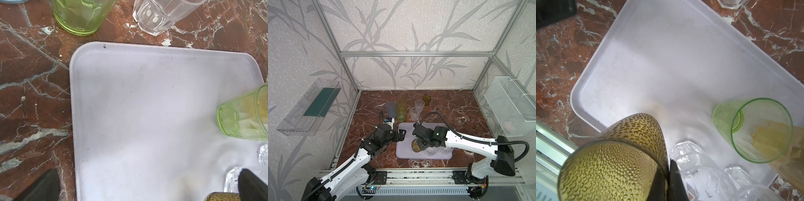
The pale lilac tray at pixel (131, 113) lies ahead of the gripper tips, along the gripper axis, by 12.4 cm.
For alignment with the pale lilac tray at pixel (131, 113), the direction of travel is left.
